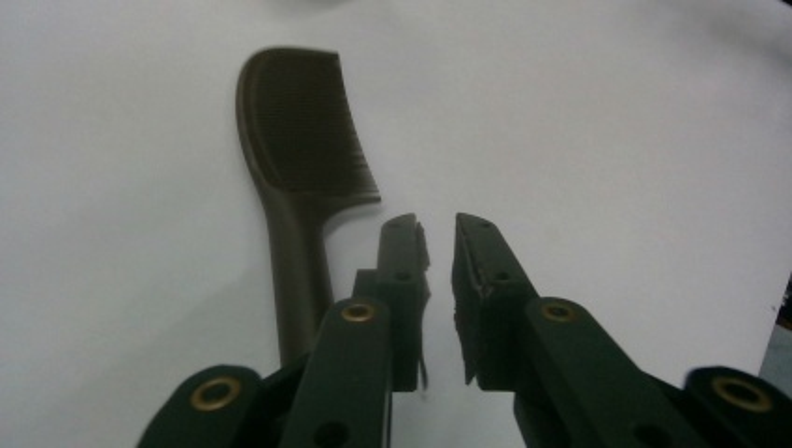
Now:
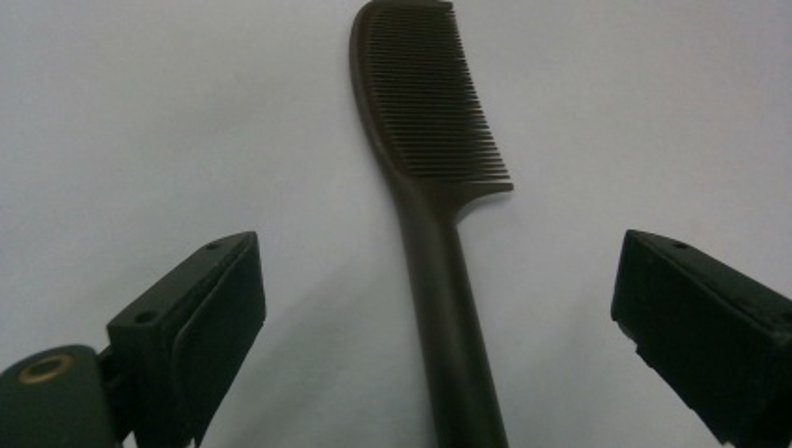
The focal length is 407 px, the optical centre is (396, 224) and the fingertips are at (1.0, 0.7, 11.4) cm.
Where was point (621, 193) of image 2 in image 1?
[485, 205]
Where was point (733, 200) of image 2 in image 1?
[584, 210]
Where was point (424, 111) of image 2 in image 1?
[302, 137]
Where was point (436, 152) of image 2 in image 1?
[308, 170]
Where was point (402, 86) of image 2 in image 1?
[284, 118]
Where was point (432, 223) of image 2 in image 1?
[296, 226]
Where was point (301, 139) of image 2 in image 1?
[183, 162]
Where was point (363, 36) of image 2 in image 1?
[251, 77]
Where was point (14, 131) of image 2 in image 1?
out of view
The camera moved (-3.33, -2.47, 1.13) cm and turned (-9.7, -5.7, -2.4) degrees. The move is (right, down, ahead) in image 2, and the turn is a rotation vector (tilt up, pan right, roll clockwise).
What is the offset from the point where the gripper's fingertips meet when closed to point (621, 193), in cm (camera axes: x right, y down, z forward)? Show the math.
Same point in image 1: (485, 205)
Lens distortion: small
Corrected for the turn = (485, 205) rotated by (9.7, 5.7, 2.4) degrees = (533, 138)
Shift in x = 533 - 621 = -88 px
Pixels from centre = 533 - 396 = 137 px
Depth = (focal length * move right - pixels from centre * move ahead) / shift = (407 * (-3.33) - 137 * 1.13) / (-88) = (-1355.31 - 154.81) / (-88) = -1510.12 / (-88) = 17.2 cm
Right of the camera = (x - centre x) * depth / focal length = (621 - 396) * 17.2 / 407 = 9.5 cm
Down from the camera = (y - centre y) * depth / focal length = (193 - 224) * 17.2 / 407 = -1.3 cm
From the fingertips = (right, down, depth) - fingertips = (9.5, -1.3, 17.2) - (1.0, 0.7, 11.4) = (8.5, -2.0, 5.8) cm
If I closed now, would that point be between the fingertips? no
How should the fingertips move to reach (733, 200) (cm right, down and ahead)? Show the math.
Same point in image 1: (584, 210)
Lens distortion: small
Corrected for the turn = (584, 210) rotated by (9.7, 5.7, 2.4) degrees = (642, 147)
Shift in x = 642 - 733 = -91 px
Pixels from centre = 642 - 396 = 246 px
Depth = (focal length * move right - pixels from centre * move ahead) / shift = (407 * (-3.33) - 246 * 1.13) / (-91) = (-1355.31 - 277.98) / (-91) = -1633.29 / (-91) = 17.9 cm
Right of the camera: about 15.0 cm
Down from the camera: about -1.1 cm
From the fingertips = (right, down, depth) - fingertips = (15.0, -1.1, 17.9) - (1.0, 0.7, 11.4) = (14.0, -1.8, 6.5) cm
If I closed now, would that point be between the fingertips? no
